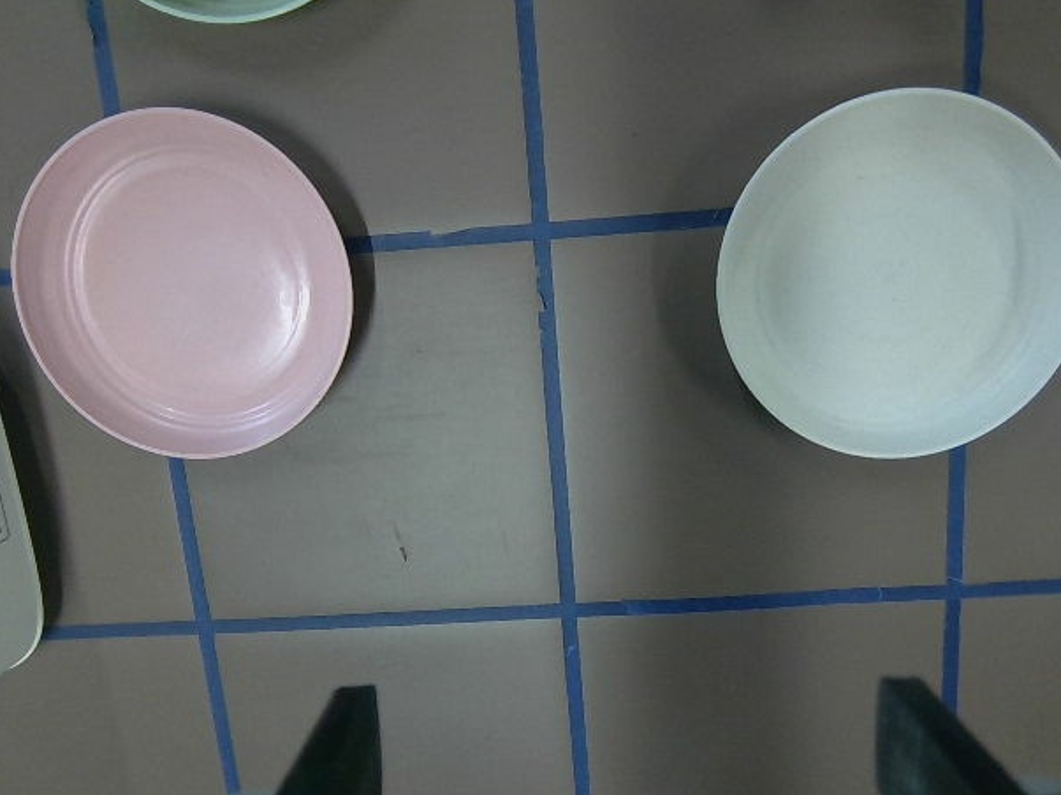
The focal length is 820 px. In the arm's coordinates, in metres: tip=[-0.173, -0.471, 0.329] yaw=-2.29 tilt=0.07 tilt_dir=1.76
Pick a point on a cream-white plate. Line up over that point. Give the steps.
Cream-white plate: pixel (903, 269)
Where the gripper would land: (608, 407)
Error right in the picture ≈ 0.165 m
Error up in the picture ≈ 0.077 m
Picture right, in the arm's axes = (cos(yaw), sin(yaw)) = (cos(-2.29), sin(-2.29)) = (-0.659, -0.752)
Picture up, in the arm's axes = (-sin(yaw), cos(yaw)) = (0.752, -0.659)
Move = error right · picture right + error up · picture up = 0.165 · (-0.659, -0.752) + 0.077 · (0.752, -0.659) = (-0.051, -0.175) m
New position = tip + move = (-0.173, -0.471) + (-0.051, -0.175) = (-0.224, -0.646) m
Length of the move = √((-0.051)² + (-0.175)²) = 0.182 m
Lined up to begin with (within 0.02 m)? 0.182 ≥ 0.02, so no
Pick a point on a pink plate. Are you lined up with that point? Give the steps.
Pink plate: pixel (183, 277)
Where the gripper would land: (608, 407)
Error right in the picture ≈ -0.250 m
Error up in the picture ≈ 0.084 m
Picture right, in the arm's axes = (cos(yaw), sin(yaw)) = (cos(-2.29), sin(-2.29)) = (-0.659, -0.752)
Picture up, in the arm's axes = (-sin(yaw), cos(yaw)) = (0.752, -0.659)
Move = error right · picture right + error up · picture up = -0.250 · (-0.659, -0.752) + 0.084 · (0.752, -0.659) = (0.228, 0.133) m
New position = tip + move = (-0.173, -0.471) + (0.228, 0.133) = (0.055, -0.338) m
Length of the move = √(0.228² + 0.133²) = 0.264 m
Lined up (within 0.02 m)? 0.264 ≥ 0.02, so no
